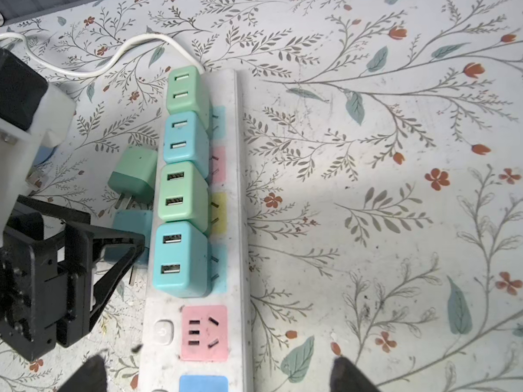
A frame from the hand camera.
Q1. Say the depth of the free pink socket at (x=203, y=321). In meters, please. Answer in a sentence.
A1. From the viewpoint of this photo, the free pink socket at (x=203, y=321) is 0.207 meters away.

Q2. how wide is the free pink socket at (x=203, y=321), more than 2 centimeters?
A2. Yes.

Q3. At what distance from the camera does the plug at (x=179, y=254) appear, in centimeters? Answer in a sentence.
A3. From the lens, the plug at (x=179, y=254) is about 18.0 centimeters away.

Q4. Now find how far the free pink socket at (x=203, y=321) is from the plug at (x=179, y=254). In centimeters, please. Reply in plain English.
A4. Straight-line distance, the plug at (x=179, y=254) to the free pink socket at (x=203, y=321): 5.8 centimeters.

